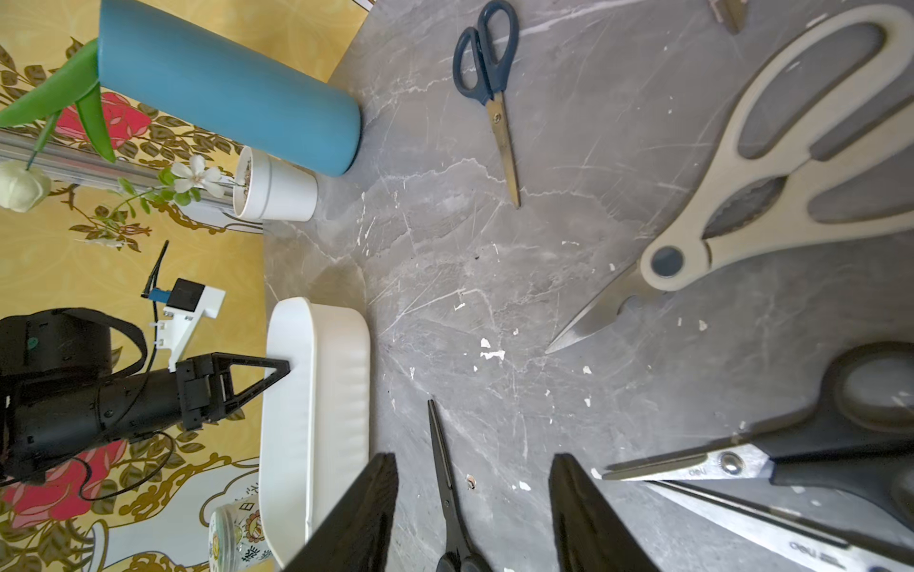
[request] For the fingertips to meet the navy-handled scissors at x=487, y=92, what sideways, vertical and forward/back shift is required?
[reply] right 0.6 inches / up 4.1 inches / forward 9.2 inches
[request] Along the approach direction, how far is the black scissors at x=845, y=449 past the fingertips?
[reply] 1.0 inches
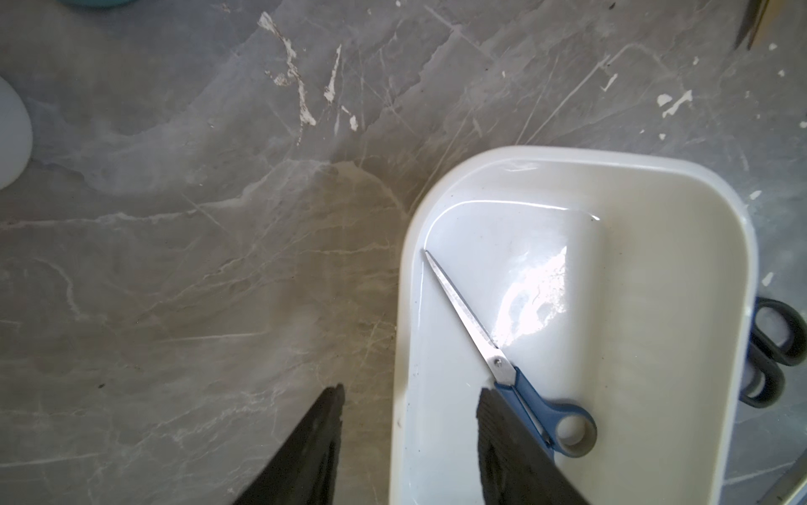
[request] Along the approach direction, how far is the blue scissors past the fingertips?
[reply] 2.7 inches
